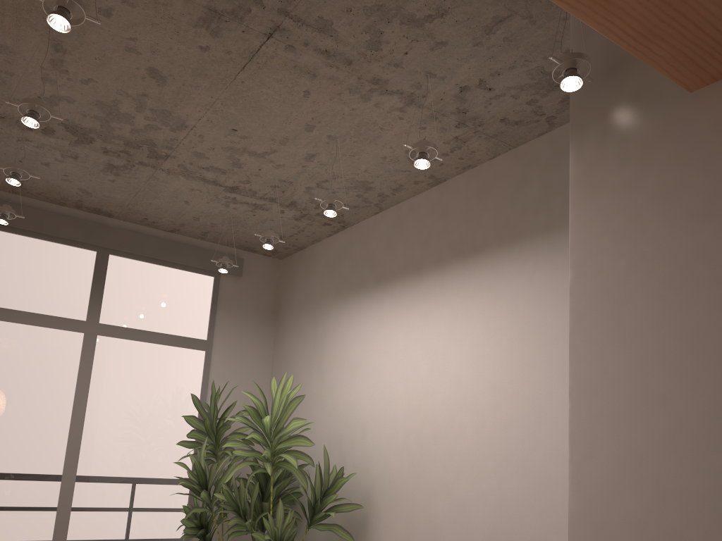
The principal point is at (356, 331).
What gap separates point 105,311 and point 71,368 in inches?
21.0

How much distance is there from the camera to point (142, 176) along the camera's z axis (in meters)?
4.36

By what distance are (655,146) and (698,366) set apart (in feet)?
2.43

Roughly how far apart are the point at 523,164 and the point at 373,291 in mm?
1517

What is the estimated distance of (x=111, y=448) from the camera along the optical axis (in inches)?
198

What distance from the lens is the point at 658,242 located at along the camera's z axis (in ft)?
6.44

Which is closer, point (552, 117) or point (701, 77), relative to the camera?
point (701, 77)

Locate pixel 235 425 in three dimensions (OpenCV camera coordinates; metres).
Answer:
(-1.10, 0.86, 5.63)

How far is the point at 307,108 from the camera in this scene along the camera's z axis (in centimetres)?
334

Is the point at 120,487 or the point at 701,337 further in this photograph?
the point at 120,487

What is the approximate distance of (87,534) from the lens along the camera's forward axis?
191 inches

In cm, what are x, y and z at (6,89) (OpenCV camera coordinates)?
(-188, -130, 335)

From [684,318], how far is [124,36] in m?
2.61

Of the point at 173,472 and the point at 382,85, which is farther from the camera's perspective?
the point at 173,472

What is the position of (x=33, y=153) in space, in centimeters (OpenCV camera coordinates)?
(-214, -117, 412)

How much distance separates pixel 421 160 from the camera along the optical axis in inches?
112

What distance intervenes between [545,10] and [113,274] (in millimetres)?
3972

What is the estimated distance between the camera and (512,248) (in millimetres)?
3487

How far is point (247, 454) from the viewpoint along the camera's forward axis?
397cm

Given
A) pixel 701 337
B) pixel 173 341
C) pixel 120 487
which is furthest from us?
pixel 173 341

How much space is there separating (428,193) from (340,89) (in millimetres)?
1273

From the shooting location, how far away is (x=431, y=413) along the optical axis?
3847 mm

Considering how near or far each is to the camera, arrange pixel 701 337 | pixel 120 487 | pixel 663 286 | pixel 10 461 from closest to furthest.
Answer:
1. pixel 701 337
2. pixel 663 286
3. pixel 10 461
4. pixel 120 487
